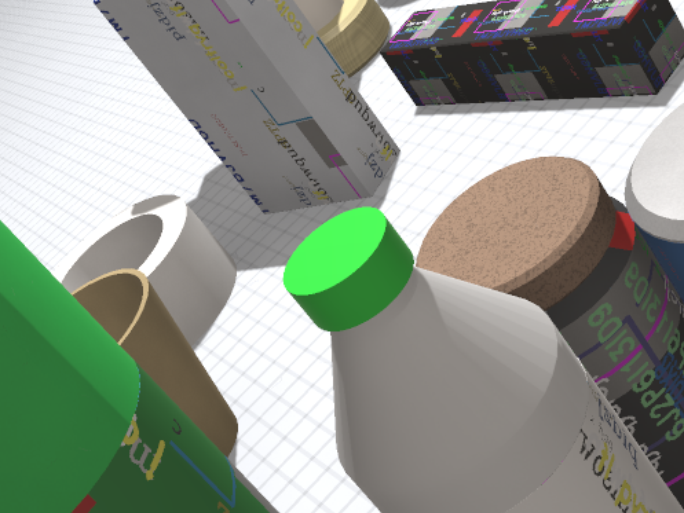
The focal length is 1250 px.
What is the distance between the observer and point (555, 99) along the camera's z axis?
2.156ft

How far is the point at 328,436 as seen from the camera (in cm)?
55.5

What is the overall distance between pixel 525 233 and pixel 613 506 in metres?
0.08

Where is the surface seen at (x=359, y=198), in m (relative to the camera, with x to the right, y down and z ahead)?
(0.010, -0.032, 0.701)

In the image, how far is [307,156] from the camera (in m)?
0.69

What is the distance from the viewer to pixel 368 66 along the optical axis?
83.2cm

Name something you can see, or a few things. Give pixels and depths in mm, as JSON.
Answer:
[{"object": "box", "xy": [249, 70], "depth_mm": 661}]

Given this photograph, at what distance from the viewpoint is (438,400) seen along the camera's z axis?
0.986 ft

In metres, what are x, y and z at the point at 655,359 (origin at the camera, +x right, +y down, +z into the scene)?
(0.093, 0.031, 0.371)

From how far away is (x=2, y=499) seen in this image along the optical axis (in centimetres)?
31.1

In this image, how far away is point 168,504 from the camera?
13.38 inches

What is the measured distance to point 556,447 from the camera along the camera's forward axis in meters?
0.31
